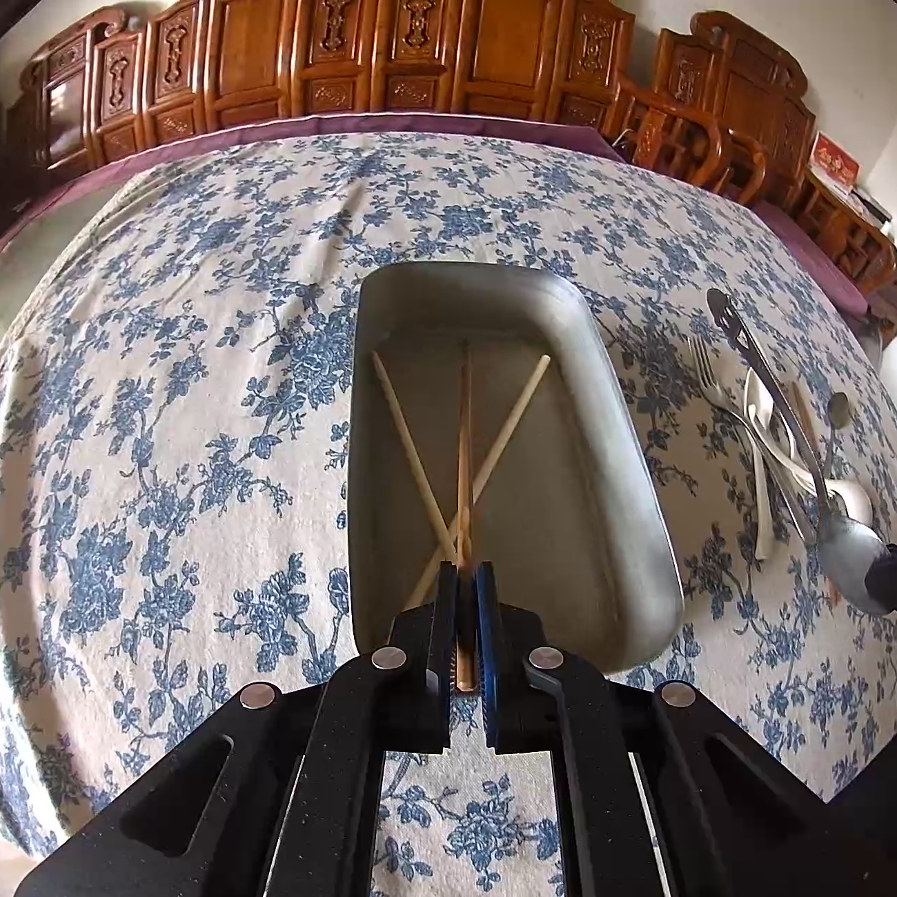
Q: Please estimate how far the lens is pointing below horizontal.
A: 59 degrees
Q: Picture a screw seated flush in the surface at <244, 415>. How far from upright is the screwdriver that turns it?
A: 0 degrees
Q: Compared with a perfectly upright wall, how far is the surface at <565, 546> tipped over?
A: 89 degrees
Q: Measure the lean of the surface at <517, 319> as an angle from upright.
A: 7 degrees
